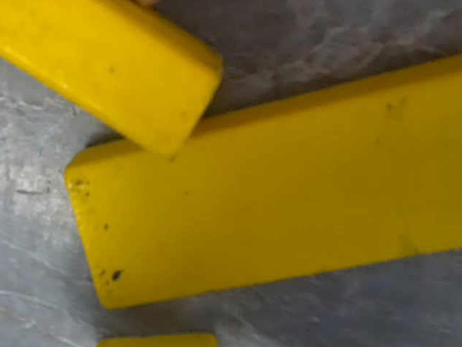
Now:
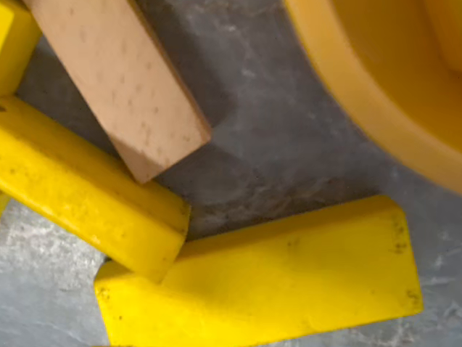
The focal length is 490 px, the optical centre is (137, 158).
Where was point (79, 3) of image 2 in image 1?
out of view
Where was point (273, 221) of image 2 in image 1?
[350, 84]
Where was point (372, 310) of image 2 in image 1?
out of view
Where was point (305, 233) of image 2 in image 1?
[417, 88]
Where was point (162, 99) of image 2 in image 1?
out of view
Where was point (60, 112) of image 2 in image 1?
out of view
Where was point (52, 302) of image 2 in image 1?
[8, 210]
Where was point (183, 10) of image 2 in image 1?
out of view
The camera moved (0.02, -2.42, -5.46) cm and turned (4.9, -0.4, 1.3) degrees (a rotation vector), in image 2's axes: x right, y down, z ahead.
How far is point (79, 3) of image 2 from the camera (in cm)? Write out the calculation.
In image 1: out of view, so can't triangulate
Depth ≈ 13.2 cm
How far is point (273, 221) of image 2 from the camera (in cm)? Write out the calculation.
In image 1: (350, 84)
Lens distortion: small, but non-square pixels can throw off triangulation
Depth ≈ 15.1 cm
